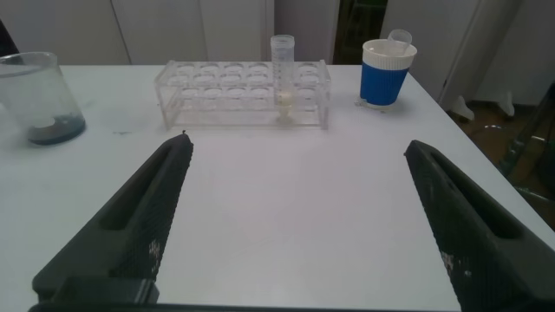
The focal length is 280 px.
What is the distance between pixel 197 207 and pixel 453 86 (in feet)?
5.660

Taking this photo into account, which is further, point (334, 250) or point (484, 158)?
point (484, 158)

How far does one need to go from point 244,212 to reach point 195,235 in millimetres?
53

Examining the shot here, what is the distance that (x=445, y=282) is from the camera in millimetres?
234

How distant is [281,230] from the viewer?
10.85 inches

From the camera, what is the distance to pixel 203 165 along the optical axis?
351 millimetres

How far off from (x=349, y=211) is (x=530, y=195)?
120.8 cm

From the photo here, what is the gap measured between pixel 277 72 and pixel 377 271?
265mm

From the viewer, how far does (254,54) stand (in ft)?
3.675

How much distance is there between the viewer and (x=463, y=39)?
4.473 feet

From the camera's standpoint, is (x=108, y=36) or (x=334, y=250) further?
(x=108, y=36)

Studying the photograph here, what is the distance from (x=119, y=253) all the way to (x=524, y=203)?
38.2 cm

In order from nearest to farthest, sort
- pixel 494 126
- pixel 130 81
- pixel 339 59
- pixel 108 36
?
pixel 130 81, pixel 108 36, pixel 494 126, pixel 339 59

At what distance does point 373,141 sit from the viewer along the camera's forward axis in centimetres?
38.7

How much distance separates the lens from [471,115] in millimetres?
1663

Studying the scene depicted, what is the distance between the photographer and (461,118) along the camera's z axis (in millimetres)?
1710

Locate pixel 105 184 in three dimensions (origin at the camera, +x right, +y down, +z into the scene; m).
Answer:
(-0.199, 0.029, 0.326)

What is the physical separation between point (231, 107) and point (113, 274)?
36.7 centimetres

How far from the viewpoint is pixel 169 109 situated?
0.415 m

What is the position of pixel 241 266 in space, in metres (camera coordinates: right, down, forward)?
(-0.030, 0.094, 0.247)

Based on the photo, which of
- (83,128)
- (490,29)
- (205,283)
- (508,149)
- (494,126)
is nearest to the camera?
(205,283)

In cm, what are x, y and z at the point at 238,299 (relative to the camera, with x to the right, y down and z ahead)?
(-3.0, 11.3, 22.5)

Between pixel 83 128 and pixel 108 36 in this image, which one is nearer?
pixel 83 128
